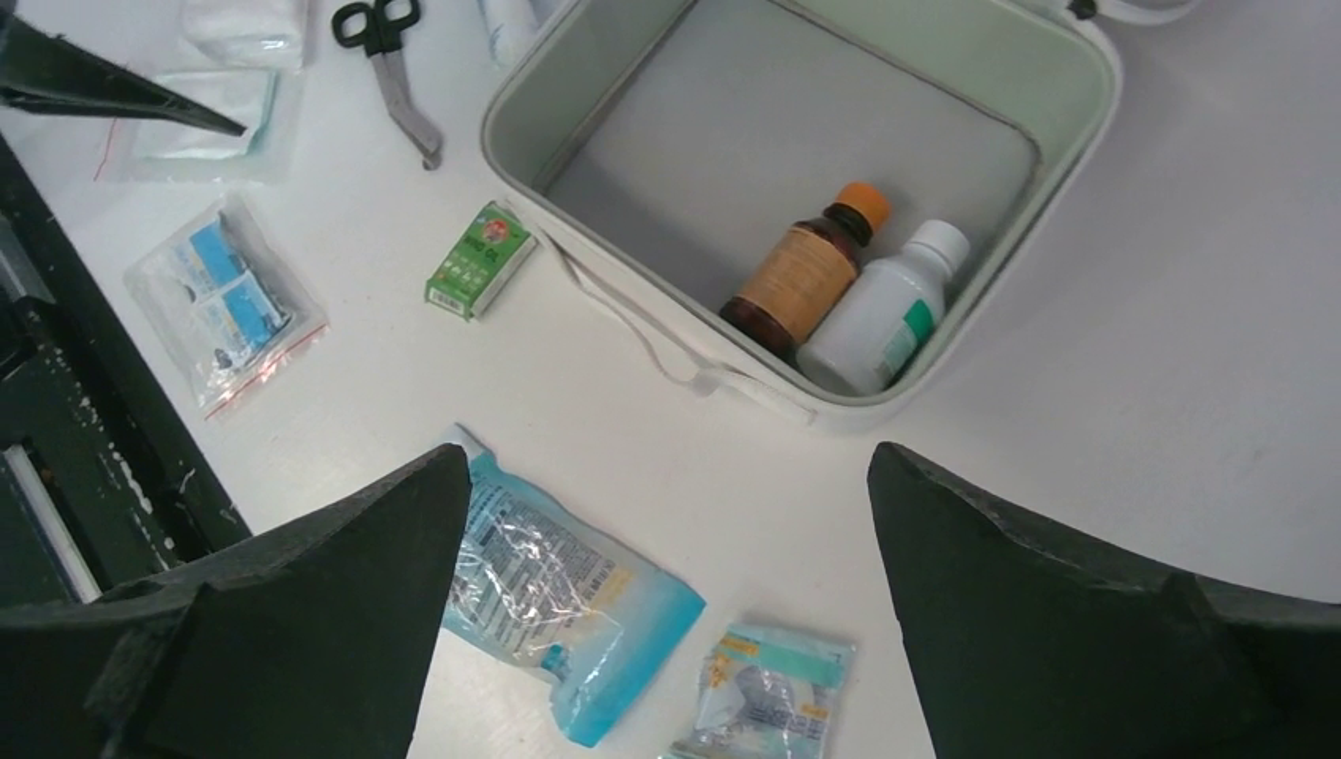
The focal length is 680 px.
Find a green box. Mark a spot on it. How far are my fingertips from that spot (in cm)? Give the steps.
Where the fingertips would meet: pixel (668, 458), depth ~ 14.9 cm
Green box: pixel (481, 261), depth ~ 39.0 cm
Forward = object depth - fingertip depth = 39.0 - 14.9 = 24.1 cm
Right of the fingertips ~ -11.0 cm
Down from the fingertips ~ -8.5 cm
Total distance = sqrt(forward**2 + right**2 + down**2) = sqrt(24.1**2 + (-11.0)**2 + (-8.5)**2) = 27.8 cm
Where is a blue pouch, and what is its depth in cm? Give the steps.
Location: (565, 604)
Edges: (485, 651), (577, 520)
Apparent size = sqrt((577 - 485)**2 + (651 - 520)**2) = 160 px
Actual size ~ 8.1 cm
Depth = focal length * actual size / apparent size = 680 * 8.1 / 160 = 34.4 cm
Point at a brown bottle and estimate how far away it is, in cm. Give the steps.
Location: (807, 272)
Edges: (783, 240), (845, 290)
Apparent size = sqrt((845 - 783)**2 + (290 - 240)**2) = 80 px
Actual size ~ 4.0 cm
Depth = focal length * actual size / apparent size = 680 * 4.0 / 80 = 34.0 cm
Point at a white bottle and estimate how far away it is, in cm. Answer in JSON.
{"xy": [873, 332], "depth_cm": 32.4}
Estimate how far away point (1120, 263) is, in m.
0.368
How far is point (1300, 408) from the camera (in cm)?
34.2
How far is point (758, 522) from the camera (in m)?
0.359
